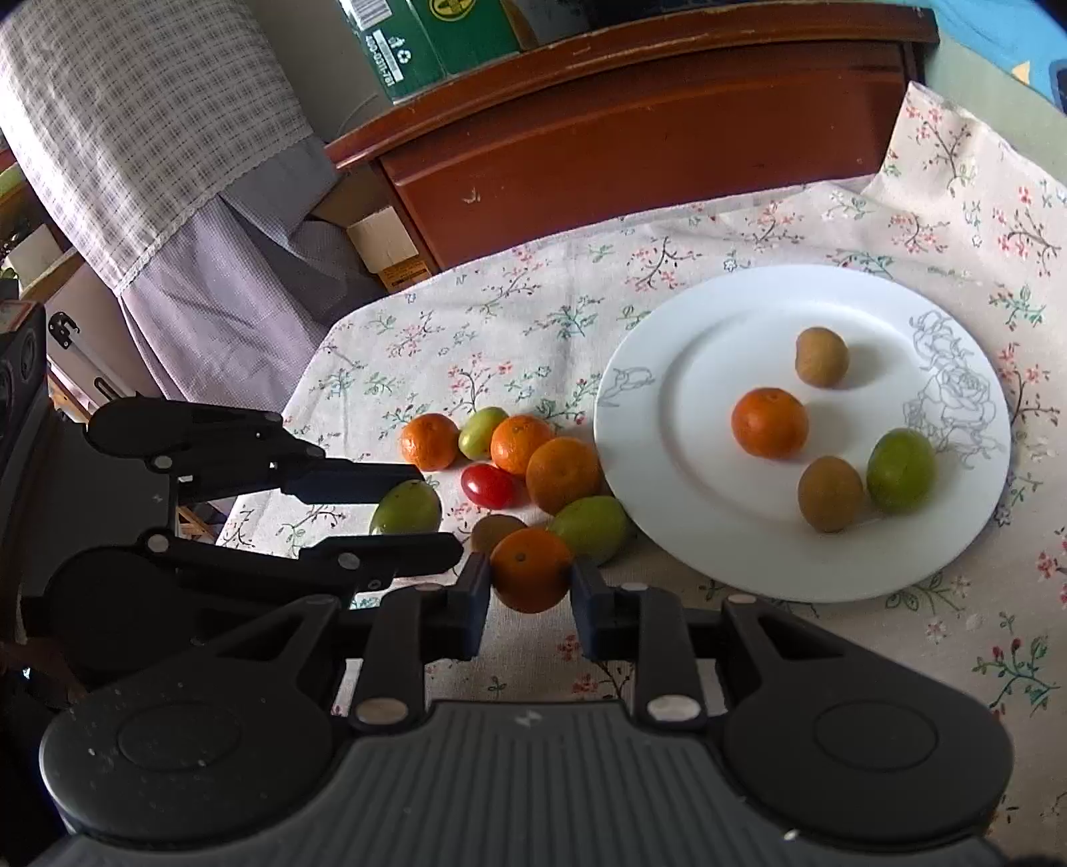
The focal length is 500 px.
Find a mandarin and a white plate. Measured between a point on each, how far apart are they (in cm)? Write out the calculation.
Mandarin: pixel (530, 579), depth ~ 13.6 cm
White plate: pixel (665, 533), depth ~ 18.1 cm
Gap across the image ~ 5.2 cm
Depth gap = 18.1 - 13.6 = 4.5 cm
Total distance = sqrt(gap across the image**2 + depth gap**2) = sqrt(5.2**2 + 4.5**2) = 6.9 cm
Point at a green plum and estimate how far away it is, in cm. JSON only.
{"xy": [899, 471], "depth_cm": 14.0}
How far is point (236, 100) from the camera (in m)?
0.417
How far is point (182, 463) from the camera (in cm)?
14.8
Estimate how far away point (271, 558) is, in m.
0.133
